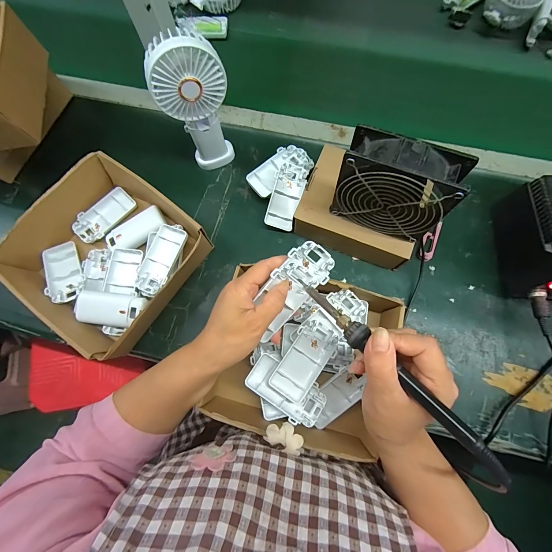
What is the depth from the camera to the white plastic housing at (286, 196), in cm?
42.3
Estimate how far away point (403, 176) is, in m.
0.297
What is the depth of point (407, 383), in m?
0.224
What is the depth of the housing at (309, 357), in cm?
33.7
